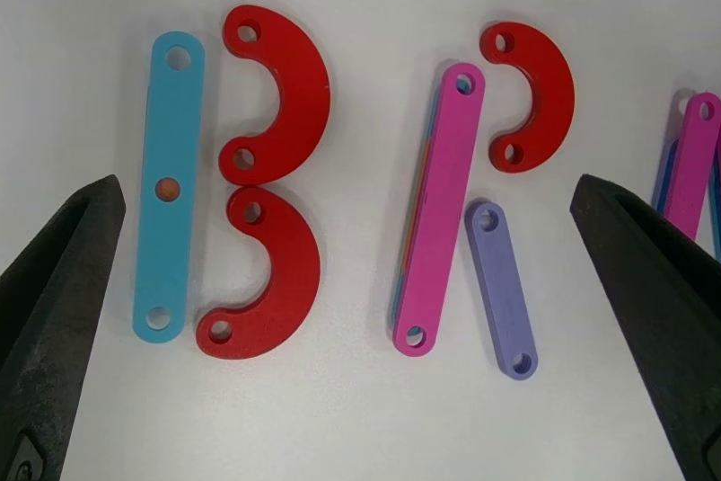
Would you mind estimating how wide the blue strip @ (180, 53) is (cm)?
2.0 cm
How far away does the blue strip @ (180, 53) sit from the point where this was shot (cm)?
22.6 cm
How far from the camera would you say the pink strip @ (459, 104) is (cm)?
25.4 cm
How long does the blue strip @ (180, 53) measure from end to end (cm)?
11.9 cm
